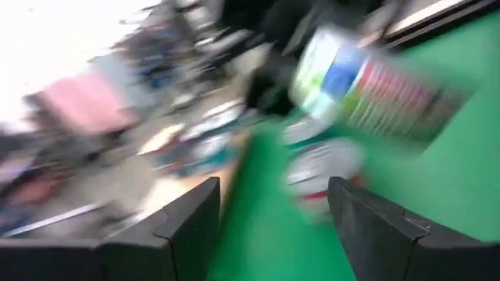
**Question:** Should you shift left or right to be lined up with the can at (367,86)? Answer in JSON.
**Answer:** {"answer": "right"}

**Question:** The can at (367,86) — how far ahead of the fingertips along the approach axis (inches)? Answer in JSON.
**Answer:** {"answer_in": 0.4}

